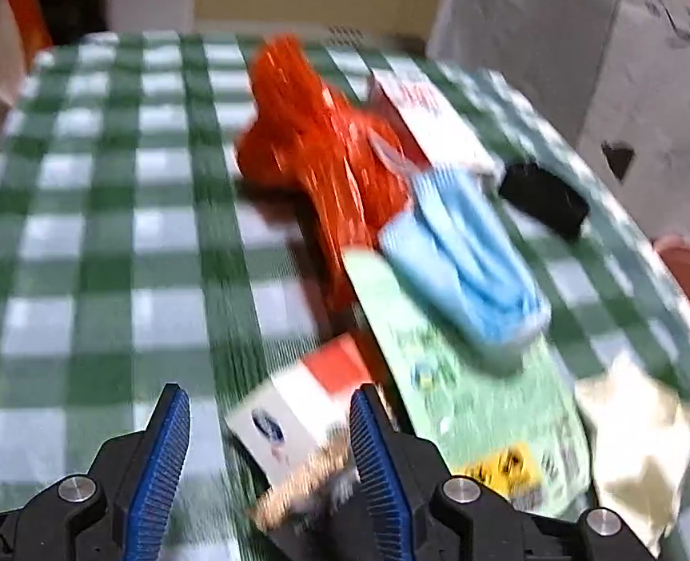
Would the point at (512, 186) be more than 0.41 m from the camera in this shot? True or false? false
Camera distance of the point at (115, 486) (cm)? Its depth is about 7.6 cm.
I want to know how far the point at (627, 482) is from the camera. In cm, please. I'd estimate 16.6 cm.
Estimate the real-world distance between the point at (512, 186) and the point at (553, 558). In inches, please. The distance is about 11.4 in.
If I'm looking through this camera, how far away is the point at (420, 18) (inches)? Approximately 46.8 in.
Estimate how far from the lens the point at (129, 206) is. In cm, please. I'd say 24.6 cm.
